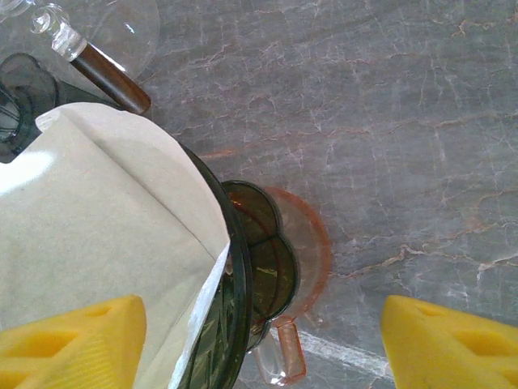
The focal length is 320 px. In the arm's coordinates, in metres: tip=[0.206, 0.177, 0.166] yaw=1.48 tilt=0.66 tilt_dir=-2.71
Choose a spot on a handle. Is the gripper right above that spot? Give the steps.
Handle: at (281, 364)
Going straight down, the gripper lands at: (338, 260)
Offset right in the image ≈ -0.046 m
Offset up in the image ≈ -0.080 m
Image right, in the arm's axes = (cos(yaw), sin(yaw)) = (cos(1.48), sin(1.48)) = (0.091, 0.996)
Image up, in the arm's axes = (-sin(yaw), cos(yaw)) = (-0.996, 0.091)
Move = offset right × image right + offset up × image up = -0.046 × (0.091, 0.996) + (-0.080) × (-0.996, 0.091) = (0.075, -0.053) m
New position = tip + move = (0.206, 0.177) + (0.075, -0.053) = (0.281, 0.124) m
Length of the move = √(0.075² + (-0.053)²) = 0.092 m
Lined up (within 0.02 m)? 0.092 ≥ 0.02, so no
